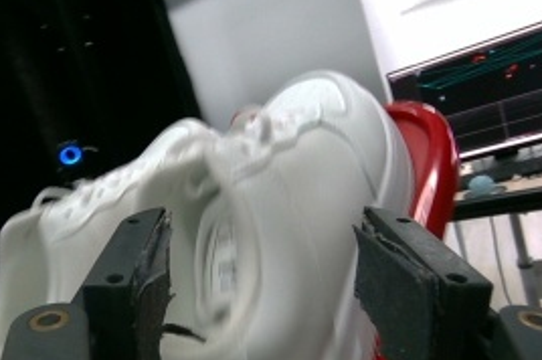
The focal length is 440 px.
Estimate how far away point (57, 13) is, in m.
1.513
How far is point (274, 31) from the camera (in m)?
1.664
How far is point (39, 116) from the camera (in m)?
1.468
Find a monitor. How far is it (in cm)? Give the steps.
Pixel: (524, 90)
Endpoints: (495, 38), (530, 144)
Apparent size = √((530 - 495)² + (144 - 38)²) = 112 px
Real size ≈ 35.5 cm
Depth = focal length × real size / apparent size = 440 × 35.5 / 112 = 139.5 cm
